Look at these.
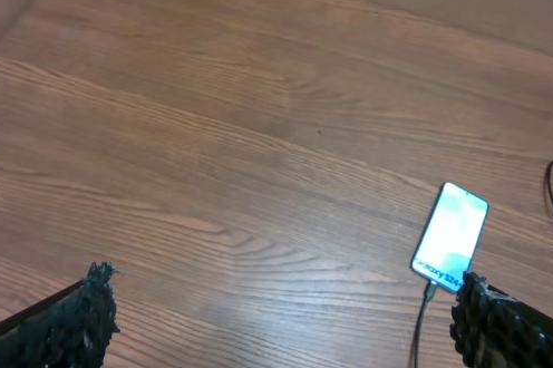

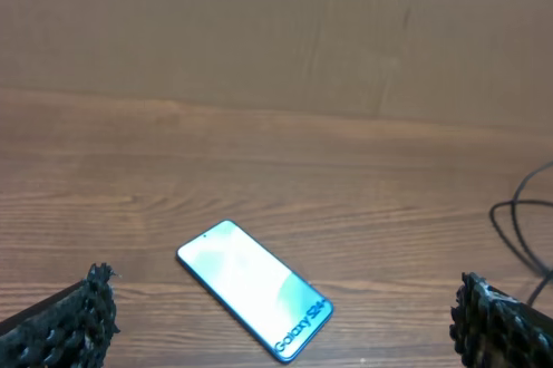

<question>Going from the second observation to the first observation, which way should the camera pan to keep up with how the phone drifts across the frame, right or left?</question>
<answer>Right</answer>
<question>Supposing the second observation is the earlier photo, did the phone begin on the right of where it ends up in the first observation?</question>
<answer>No</answer>
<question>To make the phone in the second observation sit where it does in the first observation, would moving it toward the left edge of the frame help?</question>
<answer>No</answer>
